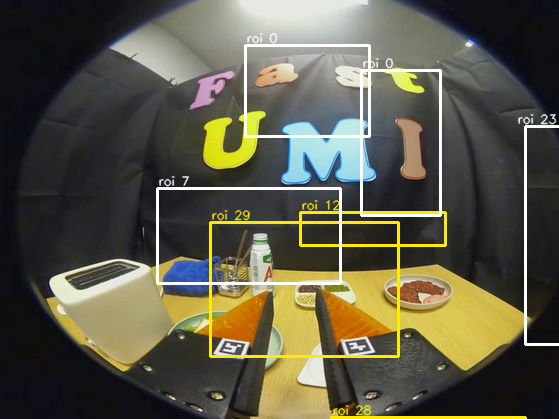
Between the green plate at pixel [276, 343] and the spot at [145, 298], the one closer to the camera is the spot at [145, 298].
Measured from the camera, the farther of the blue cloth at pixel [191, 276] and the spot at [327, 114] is the spot at [327, 114].
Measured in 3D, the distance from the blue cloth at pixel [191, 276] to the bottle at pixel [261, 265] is 0.21 meters.
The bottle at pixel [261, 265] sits 0.45 meters from the camera.
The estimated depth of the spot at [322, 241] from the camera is 0.70 meters.
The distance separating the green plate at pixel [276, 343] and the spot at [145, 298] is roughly 0.24 meters.
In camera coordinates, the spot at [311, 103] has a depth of 0.72 meters.
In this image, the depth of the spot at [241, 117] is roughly 0.79 meters.
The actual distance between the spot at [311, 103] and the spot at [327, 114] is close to 0.11 meters.
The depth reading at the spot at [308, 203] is 0.71 meters.
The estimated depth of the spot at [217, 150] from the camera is 0.81 meters.
